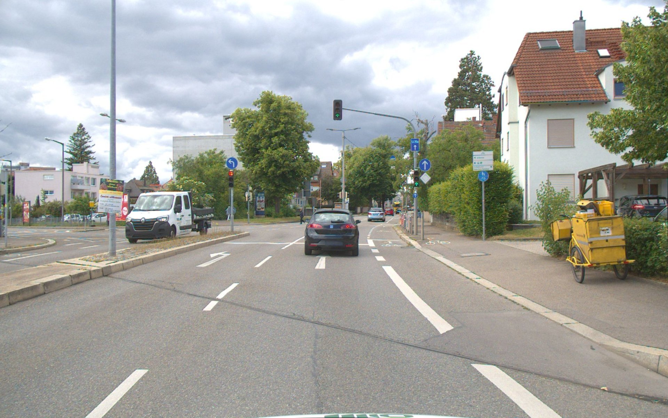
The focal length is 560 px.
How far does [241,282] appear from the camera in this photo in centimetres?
1151

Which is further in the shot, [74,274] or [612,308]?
[74,274]

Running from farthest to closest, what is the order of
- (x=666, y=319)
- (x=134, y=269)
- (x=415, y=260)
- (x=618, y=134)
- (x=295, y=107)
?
(x=295, y=107) > (x=415, y=260) > (x=134, y=269) > (x=618, y=134) > (x=666, y=319)

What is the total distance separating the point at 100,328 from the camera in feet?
23.2

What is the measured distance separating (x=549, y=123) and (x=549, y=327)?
23756mm

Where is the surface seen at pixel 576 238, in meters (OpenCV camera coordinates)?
(4.68, 0.62, 11.10)

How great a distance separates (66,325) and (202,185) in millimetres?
52368

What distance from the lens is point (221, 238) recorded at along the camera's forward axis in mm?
24234

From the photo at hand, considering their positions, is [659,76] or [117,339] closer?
[117,339]

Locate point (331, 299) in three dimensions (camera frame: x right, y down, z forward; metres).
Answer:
(-0.14, 1.53, 9.65)

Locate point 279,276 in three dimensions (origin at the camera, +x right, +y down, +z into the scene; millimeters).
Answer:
(-1344, 1499, 12542)

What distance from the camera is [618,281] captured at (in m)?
10.6

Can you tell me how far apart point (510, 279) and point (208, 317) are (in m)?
6.72

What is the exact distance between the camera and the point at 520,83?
3032 cm

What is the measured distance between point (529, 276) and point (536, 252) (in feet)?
16.0

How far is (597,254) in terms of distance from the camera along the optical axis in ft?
34.1

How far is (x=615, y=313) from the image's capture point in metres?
8.07

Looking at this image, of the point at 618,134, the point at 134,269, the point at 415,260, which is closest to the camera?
the point at 618,134

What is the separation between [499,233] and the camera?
23.6 m

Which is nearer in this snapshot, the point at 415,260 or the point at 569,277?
the point at 569,277

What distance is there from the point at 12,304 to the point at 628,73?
1109 cm

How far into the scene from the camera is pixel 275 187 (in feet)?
216

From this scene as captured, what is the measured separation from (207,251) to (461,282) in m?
10.1
